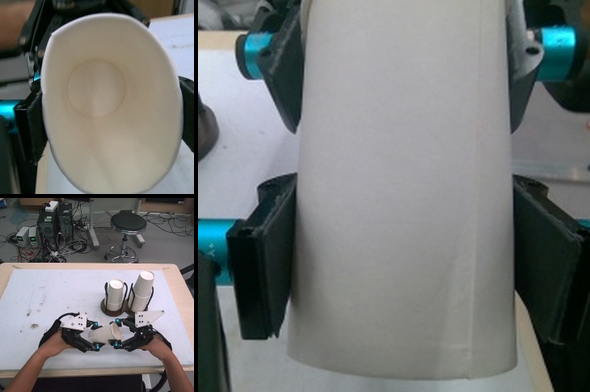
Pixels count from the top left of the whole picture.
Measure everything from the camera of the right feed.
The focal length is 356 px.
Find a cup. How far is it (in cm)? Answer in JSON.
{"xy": [404, 196], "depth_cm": 7.9}
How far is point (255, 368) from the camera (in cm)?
16.5
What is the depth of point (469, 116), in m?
0.080
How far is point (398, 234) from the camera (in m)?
0.079
